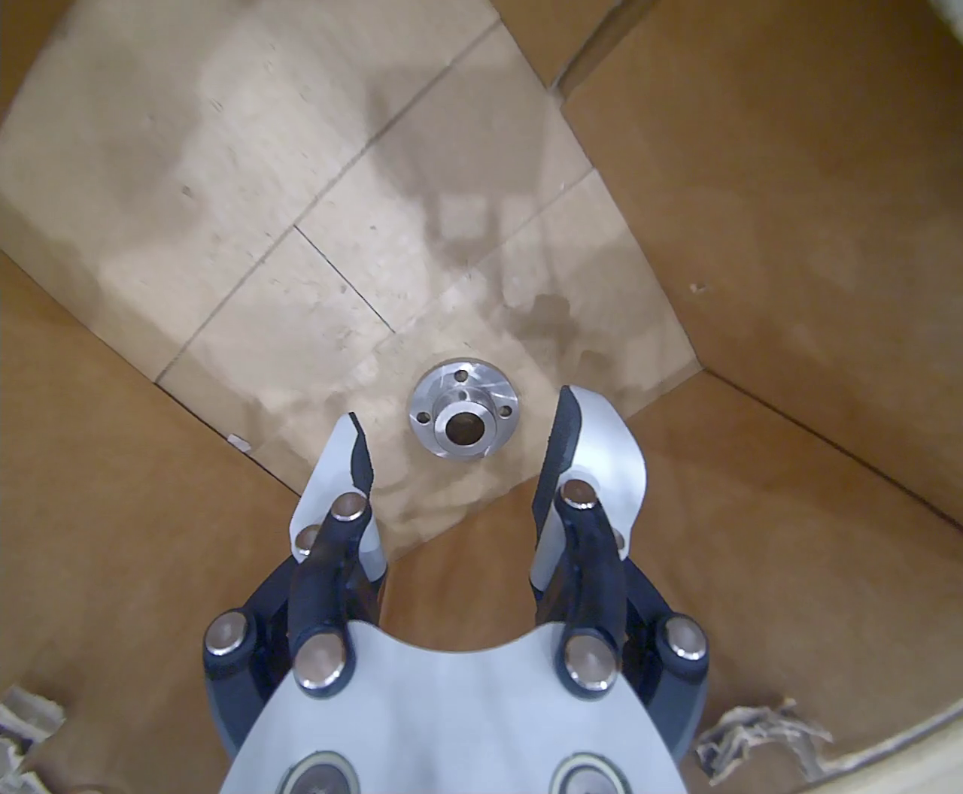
Looking at the round silver metal flange @ (x=460, y=420), how wide is it?
A. 37 cm
B. 11 cm
C. 20 cm
D. 6 cm

D

Give me the range from the camera to the round silver metal flange @ (x=460, y=420).
A. 19 cm
B. 39 cm
C. 80 cm

A

